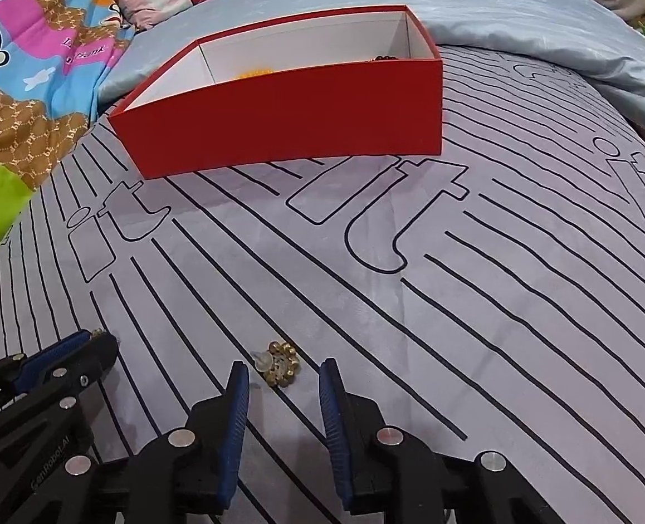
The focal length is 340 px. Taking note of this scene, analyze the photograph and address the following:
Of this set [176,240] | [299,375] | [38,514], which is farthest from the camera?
[176,240]

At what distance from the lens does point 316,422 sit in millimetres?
125

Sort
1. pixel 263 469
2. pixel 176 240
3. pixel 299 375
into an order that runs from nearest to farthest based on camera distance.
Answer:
pixel 263 469
pixel 299 375
pixel 176 240

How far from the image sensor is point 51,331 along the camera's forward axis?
0.17 meters

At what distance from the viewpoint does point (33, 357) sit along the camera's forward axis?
0.388ft

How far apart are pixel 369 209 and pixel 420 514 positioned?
0.514ft

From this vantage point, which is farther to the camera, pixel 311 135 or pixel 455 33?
pixel 455 33

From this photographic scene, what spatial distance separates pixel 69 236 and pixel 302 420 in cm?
24.0

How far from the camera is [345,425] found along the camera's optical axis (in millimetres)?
80

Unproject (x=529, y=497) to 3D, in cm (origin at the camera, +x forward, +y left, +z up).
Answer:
(5.1, -4.7, -4.9)

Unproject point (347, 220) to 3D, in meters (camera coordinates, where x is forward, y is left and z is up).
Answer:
(0.186, -0.014, 0.023)

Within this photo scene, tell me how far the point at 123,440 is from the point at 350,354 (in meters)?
0.11

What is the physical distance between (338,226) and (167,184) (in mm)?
143

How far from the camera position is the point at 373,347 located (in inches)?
5.54

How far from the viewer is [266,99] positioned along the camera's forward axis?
188 millimetres

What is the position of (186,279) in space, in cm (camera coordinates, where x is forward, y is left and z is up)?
(18.0, 7.5, -0.9)

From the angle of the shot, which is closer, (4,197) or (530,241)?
(530,241)

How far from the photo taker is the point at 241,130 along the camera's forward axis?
0.21 metres

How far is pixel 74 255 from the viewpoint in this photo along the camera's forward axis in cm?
21.2

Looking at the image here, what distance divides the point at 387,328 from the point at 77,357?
0.471 ft

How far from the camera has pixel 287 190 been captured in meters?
0.21

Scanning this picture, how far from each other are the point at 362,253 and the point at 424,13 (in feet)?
1.18
